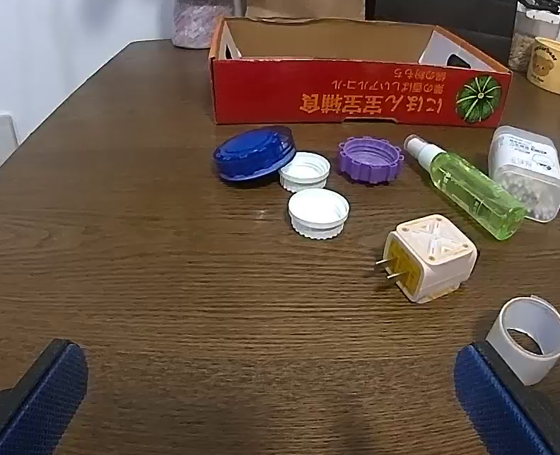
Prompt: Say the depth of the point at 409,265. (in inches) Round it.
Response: 10 inches.

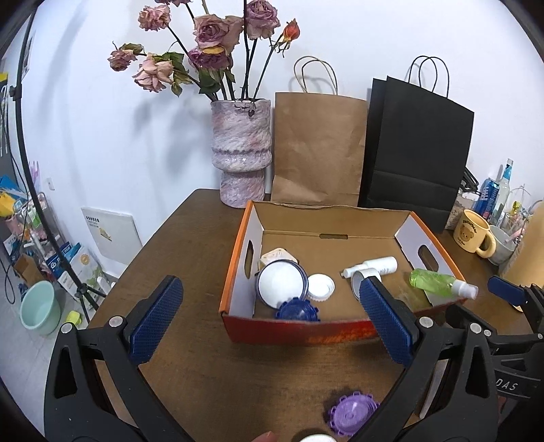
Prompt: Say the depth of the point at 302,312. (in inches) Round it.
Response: 9 inches.

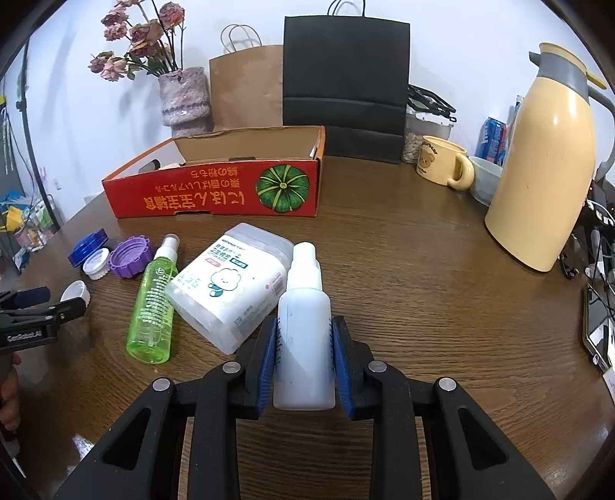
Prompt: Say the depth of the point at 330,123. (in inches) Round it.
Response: 17 inches.

